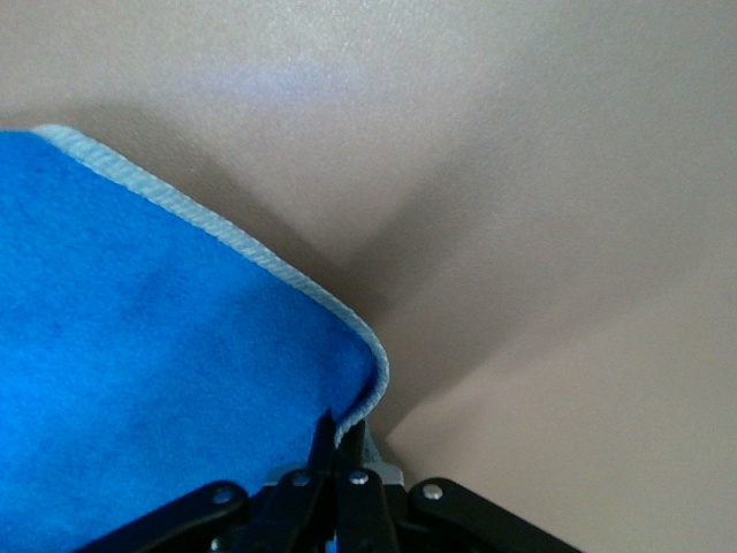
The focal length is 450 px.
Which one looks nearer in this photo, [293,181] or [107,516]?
[293,181]

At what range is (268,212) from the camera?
13.0 cm

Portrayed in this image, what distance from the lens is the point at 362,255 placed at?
0.454 ft

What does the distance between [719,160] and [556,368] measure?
8.6cm

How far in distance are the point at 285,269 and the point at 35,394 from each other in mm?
87

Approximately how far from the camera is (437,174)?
0.435 ft

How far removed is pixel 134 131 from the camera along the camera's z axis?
0.119 metres

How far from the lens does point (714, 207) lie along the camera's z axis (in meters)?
0.148

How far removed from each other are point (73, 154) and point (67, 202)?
0.042 ft

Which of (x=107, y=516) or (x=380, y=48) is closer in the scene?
(x=380, y=48)

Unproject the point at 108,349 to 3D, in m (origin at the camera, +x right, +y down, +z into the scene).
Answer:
(-0.079, 0.021, 0.133)

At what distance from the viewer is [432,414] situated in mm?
163

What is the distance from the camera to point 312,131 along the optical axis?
0.124 m

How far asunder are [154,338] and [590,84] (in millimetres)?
149

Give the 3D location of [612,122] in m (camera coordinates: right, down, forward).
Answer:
(0.073, -0.047, 0.133)

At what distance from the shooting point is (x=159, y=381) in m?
0.139

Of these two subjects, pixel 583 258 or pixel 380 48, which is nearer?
pixel 380 48
